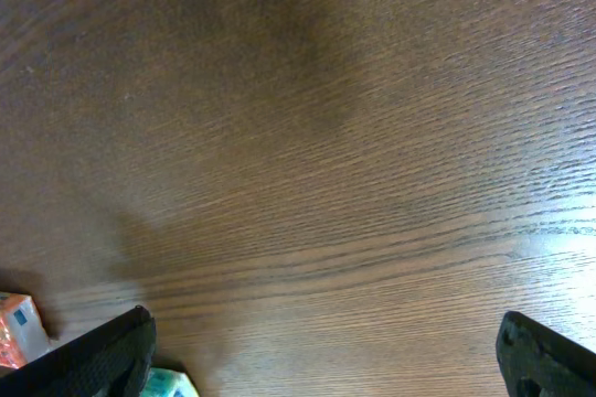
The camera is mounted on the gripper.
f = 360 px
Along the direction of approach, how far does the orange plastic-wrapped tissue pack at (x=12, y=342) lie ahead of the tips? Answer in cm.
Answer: 11.8
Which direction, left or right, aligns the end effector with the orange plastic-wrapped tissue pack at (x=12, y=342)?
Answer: left
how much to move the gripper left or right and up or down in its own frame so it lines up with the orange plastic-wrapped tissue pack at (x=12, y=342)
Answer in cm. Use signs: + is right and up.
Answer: [-22.8, -13.3]
